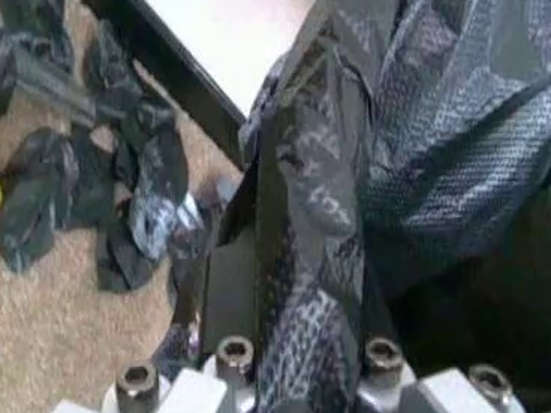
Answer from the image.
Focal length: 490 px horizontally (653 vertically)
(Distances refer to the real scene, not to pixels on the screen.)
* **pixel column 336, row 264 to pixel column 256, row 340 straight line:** 2 centimeters
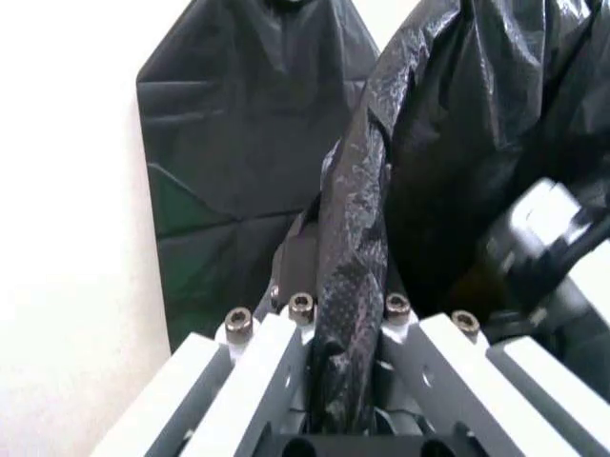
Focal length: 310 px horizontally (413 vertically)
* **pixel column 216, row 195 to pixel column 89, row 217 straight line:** 13 centimeters
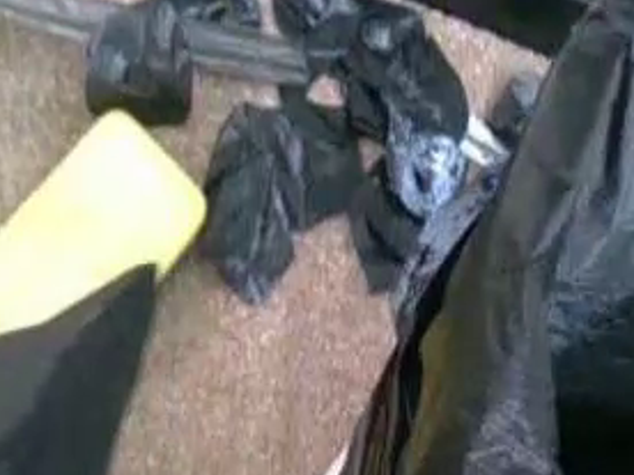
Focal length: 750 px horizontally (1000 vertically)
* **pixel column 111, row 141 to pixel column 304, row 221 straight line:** 12 centimeters
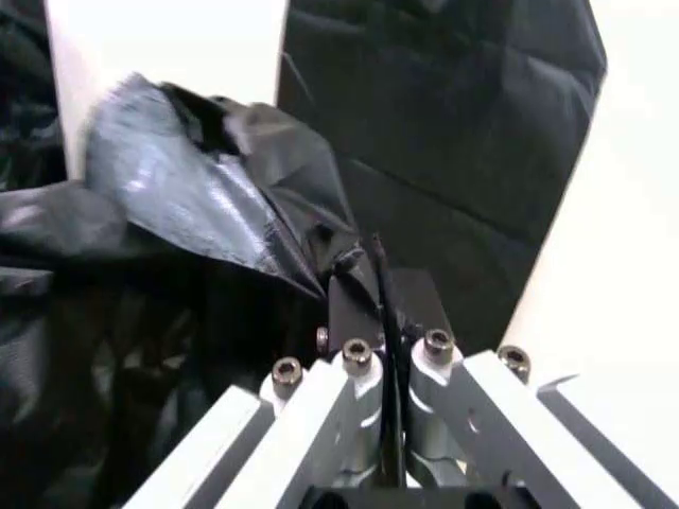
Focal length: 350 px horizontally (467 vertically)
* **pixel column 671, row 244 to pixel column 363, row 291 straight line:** 35 centimeters
